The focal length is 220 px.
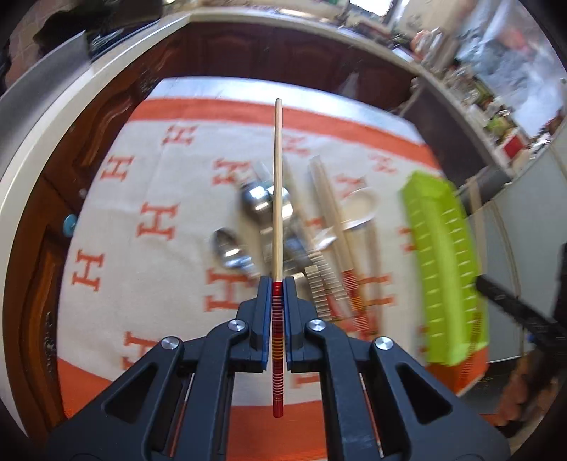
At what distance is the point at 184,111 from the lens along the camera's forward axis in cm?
31.5

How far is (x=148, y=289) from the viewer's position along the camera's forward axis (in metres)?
0.184

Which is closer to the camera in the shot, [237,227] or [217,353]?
[217,353]

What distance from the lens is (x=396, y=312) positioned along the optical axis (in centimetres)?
22.4

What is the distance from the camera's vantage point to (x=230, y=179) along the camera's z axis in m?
0.266

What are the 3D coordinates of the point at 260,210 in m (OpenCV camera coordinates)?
(-0.018, -0.013, 0.236)

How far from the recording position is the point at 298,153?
312 millimetres

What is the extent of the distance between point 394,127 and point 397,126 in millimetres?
17

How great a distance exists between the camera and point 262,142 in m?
0.309

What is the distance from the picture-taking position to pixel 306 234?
0.247 metres

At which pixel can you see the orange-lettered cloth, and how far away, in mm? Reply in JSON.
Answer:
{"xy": [149, 199], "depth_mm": 230}

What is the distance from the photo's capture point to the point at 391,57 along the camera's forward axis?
685 mm

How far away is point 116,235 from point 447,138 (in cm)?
105.9

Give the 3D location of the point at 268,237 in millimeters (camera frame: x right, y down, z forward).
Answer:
(-10, 17, 238)

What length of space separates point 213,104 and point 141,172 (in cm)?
18.3

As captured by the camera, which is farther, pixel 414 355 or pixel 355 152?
pixel 355 152

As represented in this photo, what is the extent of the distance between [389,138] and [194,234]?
428mm

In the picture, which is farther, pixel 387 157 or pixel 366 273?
pixel 387 157
